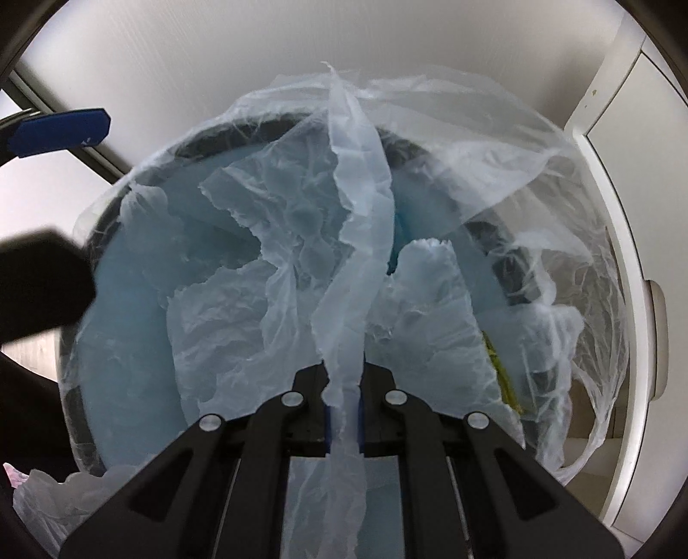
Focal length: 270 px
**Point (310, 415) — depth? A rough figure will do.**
approx. 7 centimetres

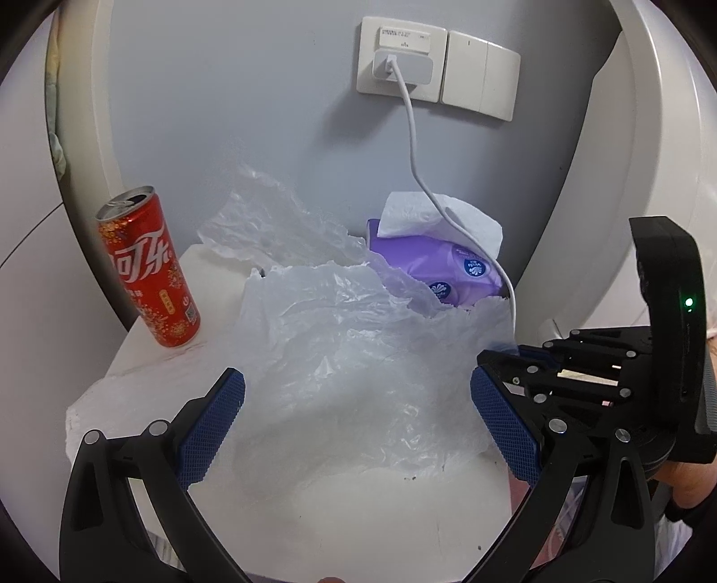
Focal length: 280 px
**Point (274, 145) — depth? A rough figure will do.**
approx. 27 centimetres

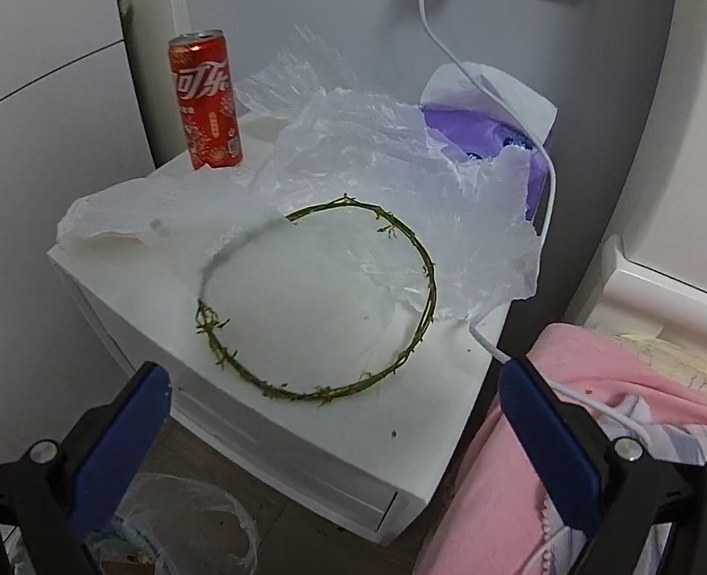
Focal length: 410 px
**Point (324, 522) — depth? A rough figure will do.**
approx. 64 centimetres

